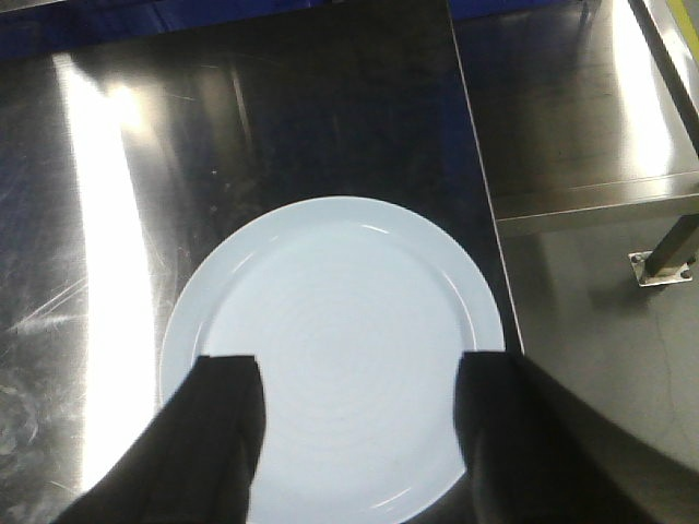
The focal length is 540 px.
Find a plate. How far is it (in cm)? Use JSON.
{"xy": [357, 305], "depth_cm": 31.5}
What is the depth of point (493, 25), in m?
1.027
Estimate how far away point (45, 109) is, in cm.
44.4
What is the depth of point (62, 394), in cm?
32.0
